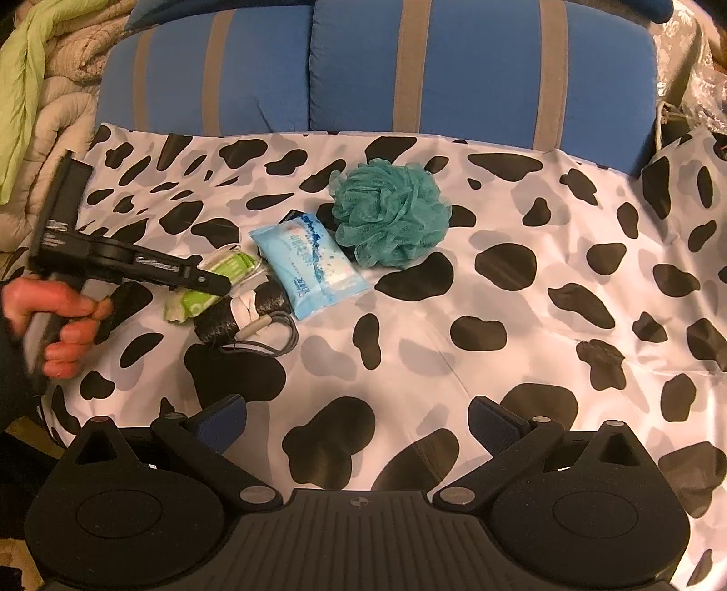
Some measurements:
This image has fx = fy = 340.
From where the picture was taken, the cow-print sheet at <523, 318> is about 11.3 in away.
In the comparison between the spot at <609, 209> and the spot at <100, 149>, the closer to the camera is the spot at <609, 209>.
Measured from the camera, the teal bath pouf at <391, 214> is 12.4 in away.
The distance between the lens and the blue tissue pack at <309, 268> is 13.4 in.
